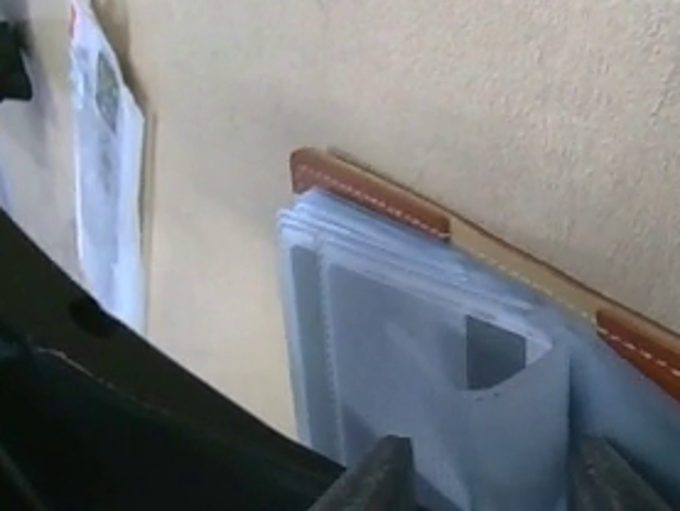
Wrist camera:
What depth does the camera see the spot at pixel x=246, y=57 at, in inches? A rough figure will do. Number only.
10
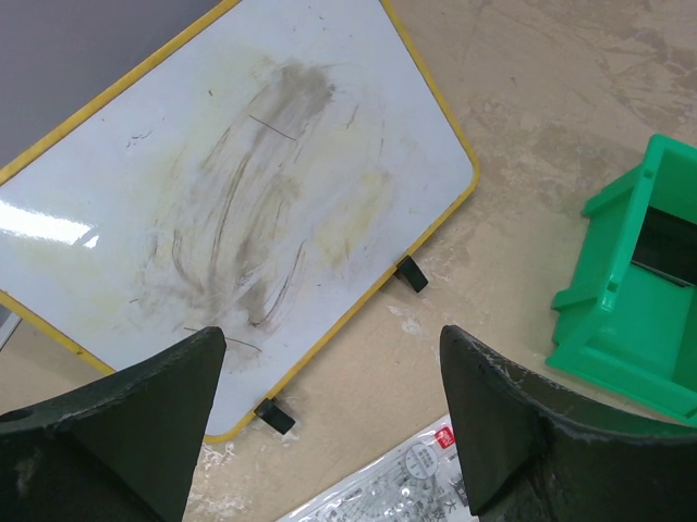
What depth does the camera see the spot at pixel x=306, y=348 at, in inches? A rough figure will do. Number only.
12
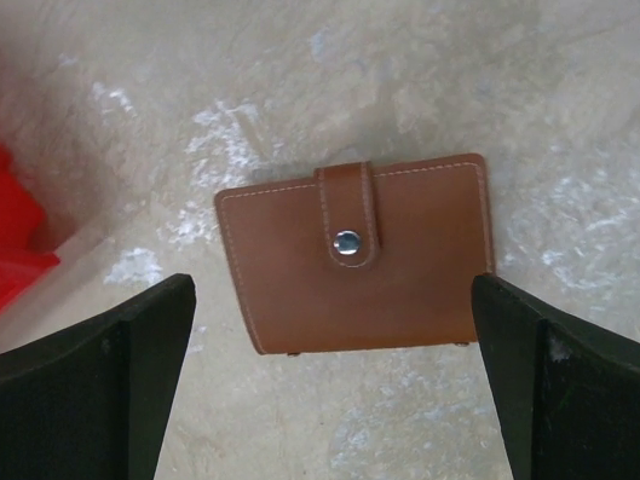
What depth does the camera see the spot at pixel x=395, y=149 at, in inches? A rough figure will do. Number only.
7
